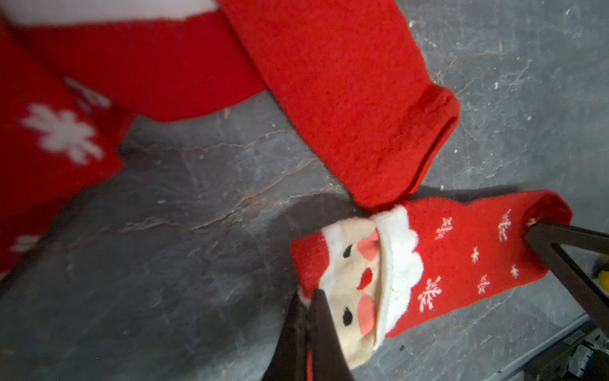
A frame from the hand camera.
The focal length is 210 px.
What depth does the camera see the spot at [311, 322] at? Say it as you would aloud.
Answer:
seven centimetres
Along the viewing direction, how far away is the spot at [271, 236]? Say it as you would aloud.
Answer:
ten centimetres
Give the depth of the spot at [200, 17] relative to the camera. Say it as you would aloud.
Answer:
seven centimetres
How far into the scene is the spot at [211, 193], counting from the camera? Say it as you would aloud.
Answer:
nine centimetres
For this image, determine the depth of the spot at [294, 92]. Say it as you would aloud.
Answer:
nine centimetres
